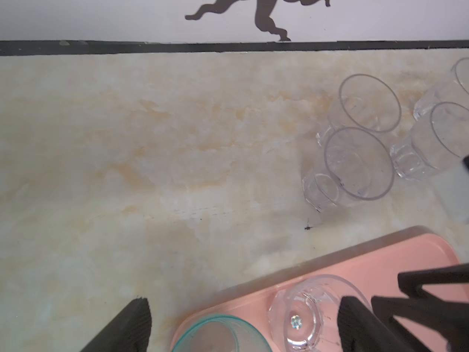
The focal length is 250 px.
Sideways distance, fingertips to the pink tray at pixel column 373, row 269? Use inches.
6.8 in right
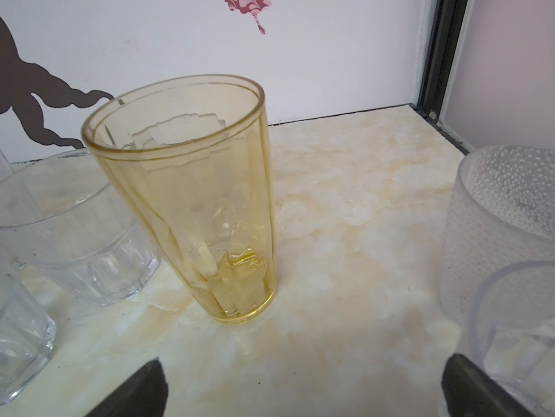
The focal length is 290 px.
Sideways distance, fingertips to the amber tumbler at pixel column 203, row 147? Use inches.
1.5 in left
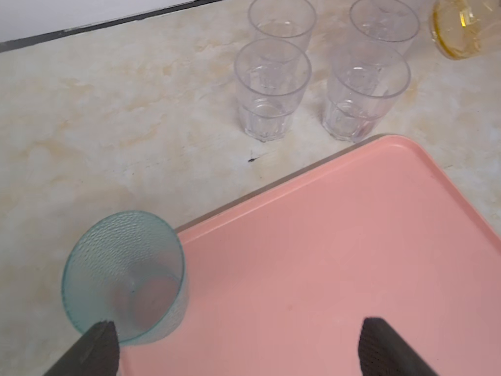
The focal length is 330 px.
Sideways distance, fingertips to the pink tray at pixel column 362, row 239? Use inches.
5.4 in right
